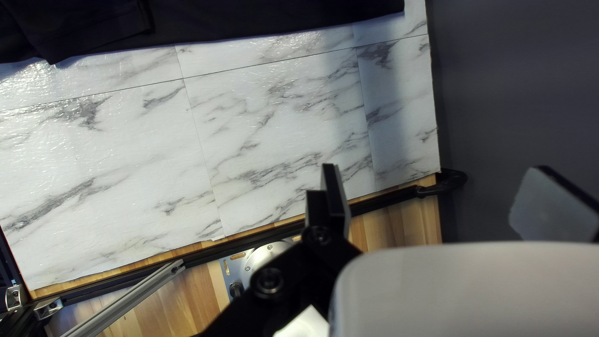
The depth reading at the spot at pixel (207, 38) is 51 centimetres.
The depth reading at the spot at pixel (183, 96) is 52 centimetres.
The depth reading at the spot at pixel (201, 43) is 52 centimetres.
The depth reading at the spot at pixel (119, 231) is 53 centimetres.
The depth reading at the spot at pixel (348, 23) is 58 centimetres.
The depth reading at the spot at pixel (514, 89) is 54 centimetres.
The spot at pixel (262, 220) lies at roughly 60 centimetres from the camera.
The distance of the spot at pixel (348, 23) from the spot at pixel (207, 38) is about 25 centimetres.
